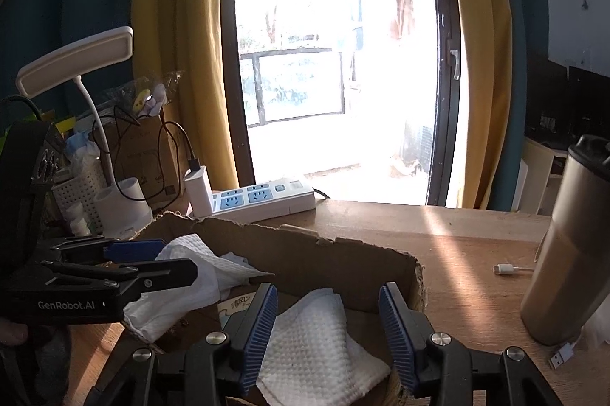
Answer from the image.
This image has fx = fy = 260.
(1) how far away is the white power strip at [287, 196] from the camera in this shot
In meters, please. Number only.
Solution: 0.361
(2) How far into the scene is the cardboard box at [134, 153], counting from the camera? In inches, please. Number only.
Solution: 14.2
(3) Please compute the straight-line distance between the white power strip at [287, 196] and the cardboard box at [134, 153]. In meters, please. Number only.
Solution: 0.299
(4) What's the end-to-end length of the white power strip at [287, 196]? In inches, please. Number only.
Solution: 5.7
